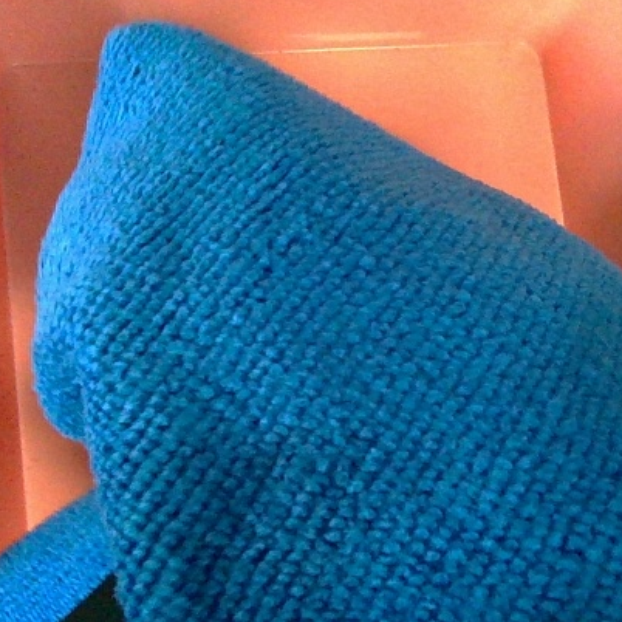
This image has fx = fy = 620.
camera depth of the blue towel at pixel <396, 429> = 6.7 cm
